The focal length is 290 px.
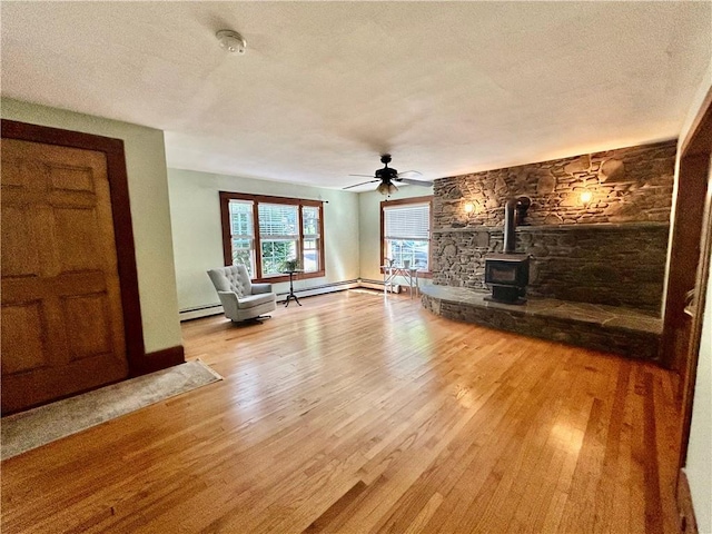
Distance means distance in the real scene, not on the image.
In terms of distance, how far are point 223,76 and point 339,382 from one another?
263 centimetres

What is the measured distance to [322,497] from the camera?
5.10 feet

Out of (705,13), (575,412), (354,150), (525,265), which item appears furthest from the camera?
(525,265)

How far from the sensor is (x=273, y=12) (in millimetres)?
1367

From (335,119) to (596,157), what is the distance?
377 centimetres

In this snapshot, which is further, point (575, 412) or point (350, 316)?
point (350, 316)

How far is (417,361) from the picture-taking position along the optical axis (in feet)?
10.4

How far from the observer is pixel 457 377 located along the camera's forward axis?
9.21 feet

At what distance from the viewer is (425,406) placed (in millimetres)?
2352

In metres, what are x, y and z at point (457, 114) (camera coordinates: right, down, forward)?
(0.91, -1.37, 2.57)

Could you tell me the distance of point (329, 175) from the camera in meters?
5.23

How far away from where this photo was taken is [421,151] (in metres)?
3.76

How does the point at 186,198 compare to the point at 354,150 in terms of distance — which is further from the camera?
the point at 186,198

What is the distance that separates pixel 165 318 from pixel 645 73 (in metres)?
4.52

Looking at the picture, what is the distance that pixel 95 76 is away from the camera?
189cm

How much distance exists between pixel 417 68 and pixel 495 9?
1.86ft

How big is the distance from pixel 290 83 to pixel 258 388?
8.40 feet

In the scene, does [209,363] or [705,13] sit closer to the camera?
[705,13]

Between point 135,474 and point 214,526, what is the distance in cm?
72

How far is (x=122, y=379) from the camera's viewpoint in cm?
281

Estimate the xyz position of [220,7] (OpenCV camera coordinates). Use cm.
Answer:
(-62, -120, 133)

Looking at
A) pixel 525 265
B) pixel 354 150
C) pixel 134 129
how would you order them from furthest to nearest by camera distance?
pixel 525 265 > pixel 354 150 > pixel 134 129

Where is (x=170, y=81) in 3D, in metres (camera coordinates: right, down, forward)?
(-1.28, -1.28, 1.98)
